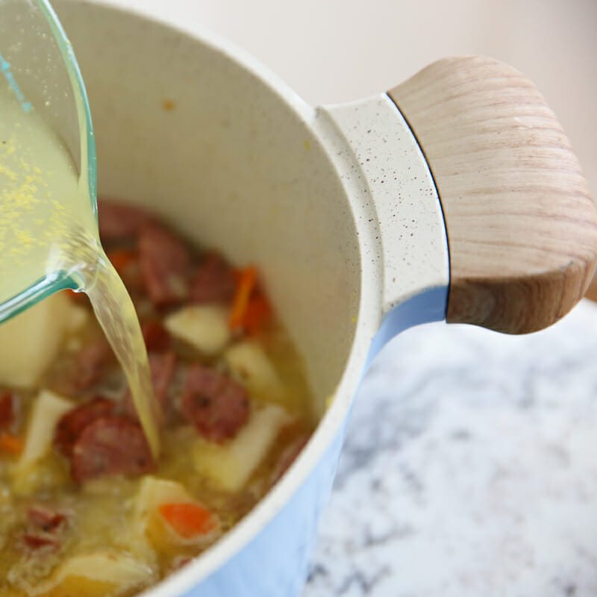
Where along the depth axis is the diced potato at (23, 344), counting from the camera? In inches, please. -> approximately 15.1 inches
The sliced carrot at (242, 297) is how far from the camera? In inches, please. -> approximately 15.5 inches
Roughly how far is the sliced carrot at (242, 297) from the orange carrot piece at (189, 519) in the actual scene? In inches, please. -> approximately 3.0 inches
